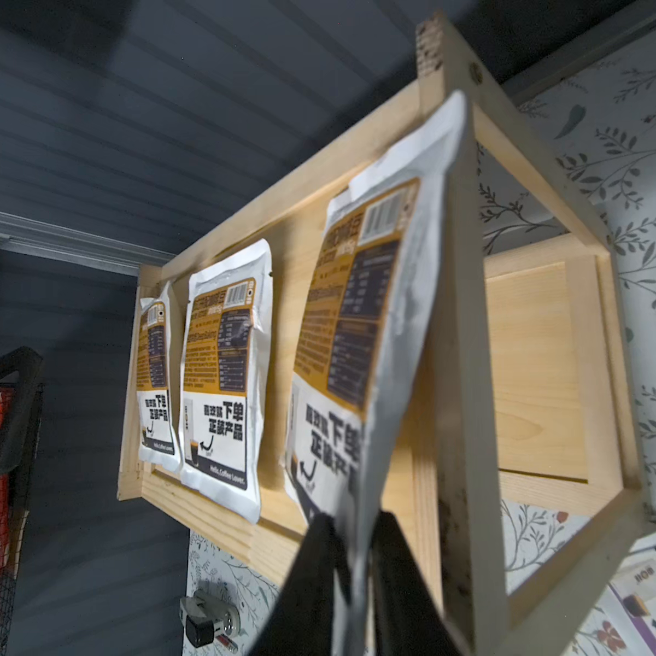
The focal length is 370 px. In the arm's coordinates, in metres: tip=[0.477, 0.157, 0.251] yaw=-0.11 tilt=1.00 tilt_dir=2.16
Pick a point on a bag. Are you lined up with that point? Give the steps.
Bag: pixel (228, 310)
Spot straight below the gripper: (590, 464)
Gap right in the picture ≈ -0.107 m
Gap up in the picture ≈ 0.078 m
Picture right, in the arm's axes = (cos(yaw), sin(yaw)) = (cos(-0.11), sin(-0.11)) = (0.994, -0.110)
Picture up, in the arm's axes = (-sin(yaw), cos(yaw)) = (0.110, 0.994)
Move = gap right × picture right + gap up × picture up = -0.107 × (0.994, -0.110) + 0.078 × (0.110, 0.994) = (-0.098, 0.089) m
Target = tip + move = (0.477, 0.157) + (-0.098, 0.089) = (0.379, 0.246) m
Distance to move = √((-0.098)² + 0.089²) = 0.132 m
Lined up (within 0.02 m)? 0.132 ≥ 0.02, so no
